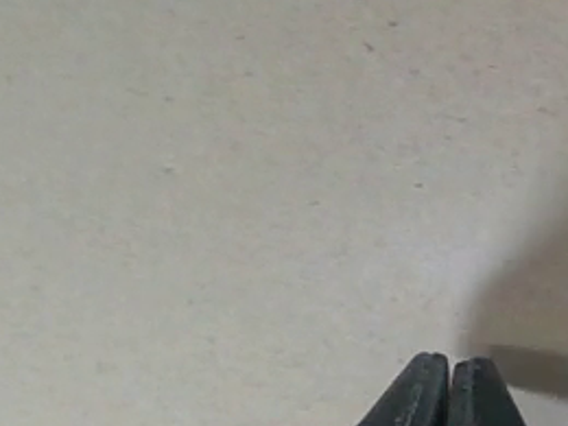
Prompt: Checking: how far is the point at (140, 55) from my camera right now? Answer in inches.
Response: 7.1 inches

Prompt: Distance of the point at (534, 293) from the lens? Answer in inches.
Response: 6.0 inches

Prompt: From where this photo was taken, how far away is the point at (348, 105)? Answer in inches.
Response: 6.3 inches

